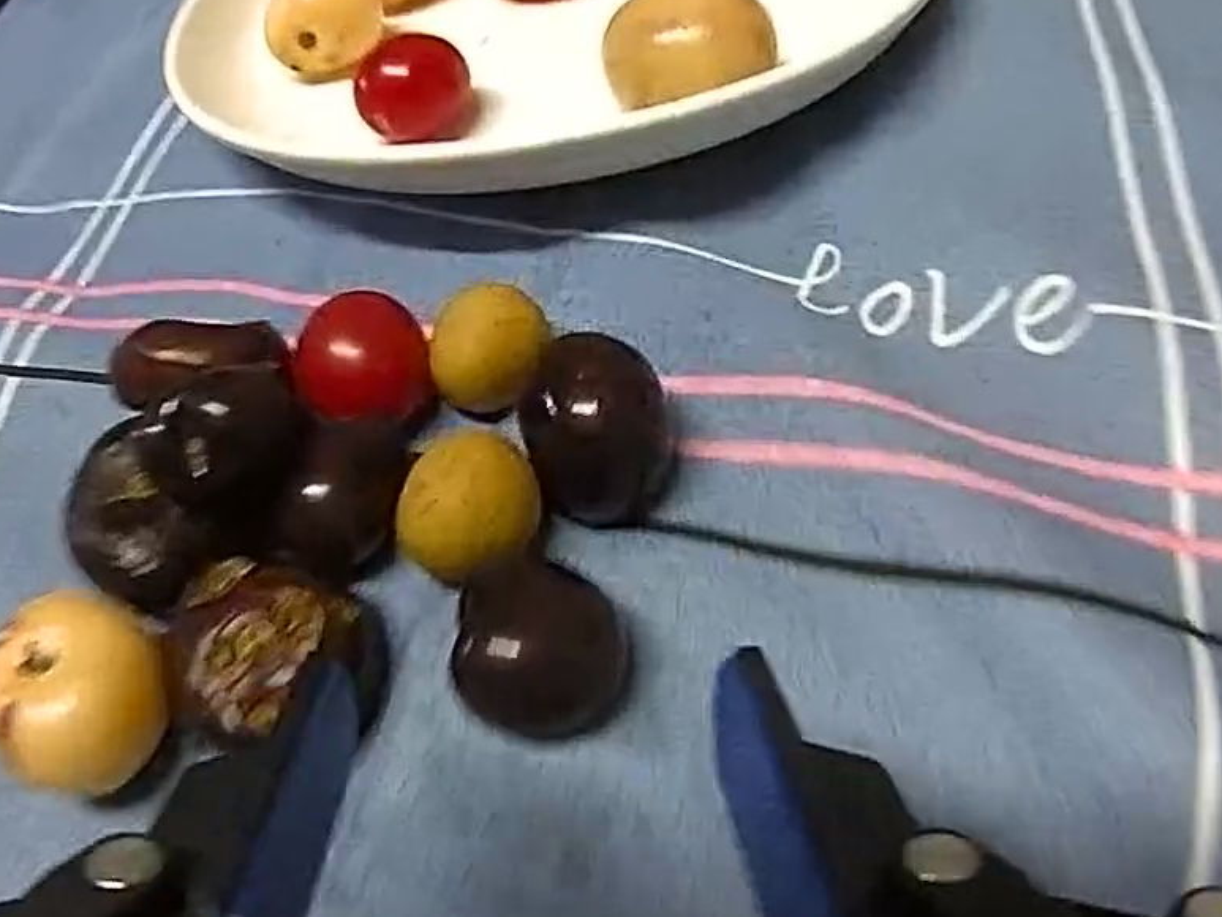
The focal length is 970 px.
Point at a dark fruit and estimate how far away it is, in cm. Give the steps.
Pixel: (543, 647)
Endpoints: (458, 604), (622, 703)
Size in the image = sqrt((622 - 458)^2 + (703 - 604)^2) = 192 px
True size: about 3.2 cm
Distance from the camera = focal length * true size / size in the image = 970 * 3.2 / 192 = 16.2 cm
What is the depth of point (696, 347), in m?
0.21
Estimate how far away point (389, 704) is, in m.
0.17
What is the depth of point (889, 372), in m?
0.19
